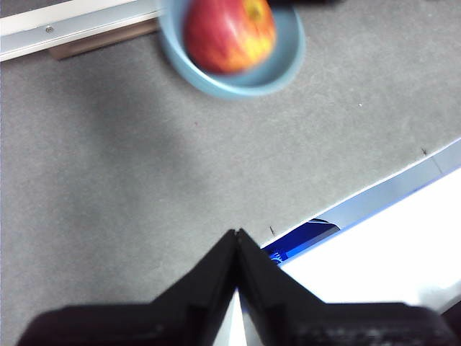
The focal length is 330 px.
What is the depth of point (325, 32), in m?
0.403
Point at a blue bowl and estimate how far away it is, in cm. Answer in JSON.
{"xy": [266, 78], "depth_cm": 32.6}
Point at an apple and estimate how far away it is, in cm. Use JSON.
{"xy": [229, 36], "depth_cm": 28.8}
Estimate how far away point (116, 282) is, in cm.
30.1
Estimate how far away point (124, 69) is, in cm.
34.8
